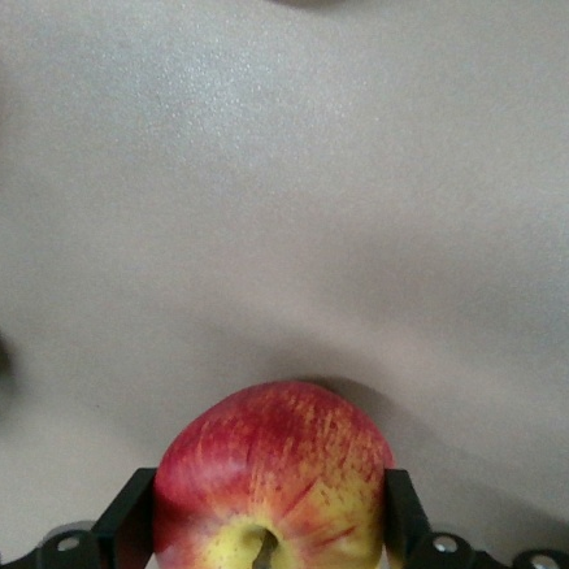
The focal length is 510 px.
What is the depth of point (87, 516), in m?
0.222
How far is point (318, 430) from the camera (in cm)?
13.9
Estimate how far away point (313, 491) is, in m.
0.127
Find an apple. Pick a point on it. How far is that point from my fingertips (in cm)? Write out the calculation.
Where the fingertips would meet: pixel (271, 507), depth ≈ 16.4 cm
Apple: pixel (268, 486), depth ≈ 12.7 cm
Forward = object depth - fingertip depth = 12.7 - 16.4 = -3.7 cm
Right of the fingertips ≈ 0.2 cm
Down from the fingertips ≈ -1.9 cm
Total distance = sqrt(forward^2 + right^2 + down^2) = sqrt((-3.7)^2 + 0.2^2 + (-1.9)^2) = 4.2 cm
